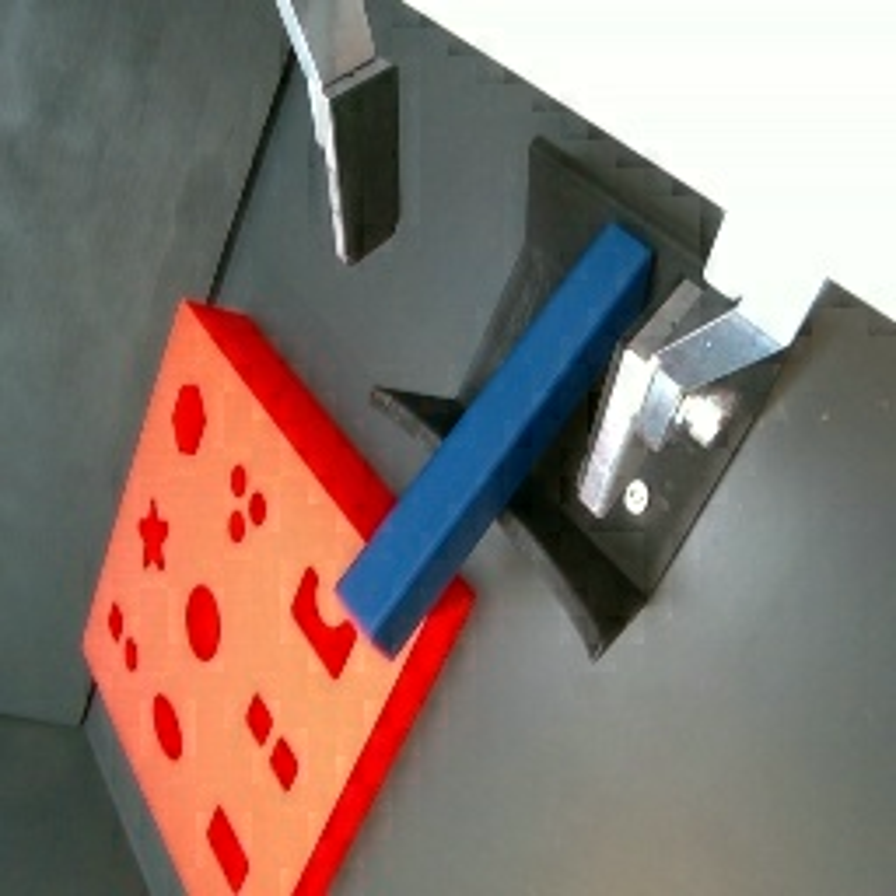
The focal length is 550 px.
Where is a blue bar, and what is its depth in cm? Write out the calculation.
Pixel: (397, 579)
Endpoints: (465, 411), (533, 461)
Size in the image = sqrt((533 - 465)^2 + (461 - 411)^2) = 84 px
Actual size: about 3.0 cm
Depth = focal length * actual size / size in the image = 550 * 3.0 / 84 = 19.6 cm
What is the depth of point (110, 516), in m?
0.447
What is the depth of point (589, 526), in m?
0.251
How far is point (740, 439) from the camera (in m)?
0.219
